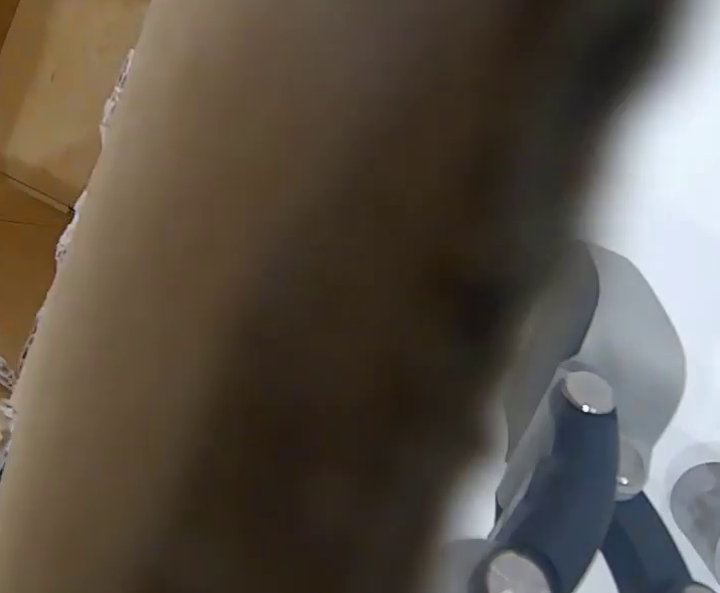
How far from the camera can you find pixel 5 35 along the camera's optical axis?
327mm

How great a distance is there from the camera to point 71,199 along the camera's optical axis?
1.014 feet

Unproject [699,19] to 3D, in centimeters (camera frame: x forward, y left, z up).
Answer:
(20.3, -15.7, 12.6)

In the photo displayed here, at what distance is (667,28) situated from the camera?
0.207 metres

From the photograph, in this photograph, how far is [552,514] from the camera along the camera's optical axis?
70mm

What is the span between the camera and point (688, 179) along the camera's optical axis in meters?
0.209

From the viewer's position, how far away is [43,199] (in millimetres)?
318

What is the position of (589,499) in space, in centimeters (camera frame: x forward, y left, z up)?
(7.2, -3.2, -2.9)

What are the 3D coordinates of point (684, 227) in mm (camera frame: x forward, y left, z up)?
(211, -144, 29)

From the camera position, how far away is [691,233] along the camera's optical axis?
0.211 m

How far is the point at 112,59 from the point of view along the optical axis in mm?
297

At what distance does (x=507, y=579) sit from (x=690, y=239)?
20.4 cm

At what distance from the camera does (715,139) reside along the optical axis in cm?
20.5
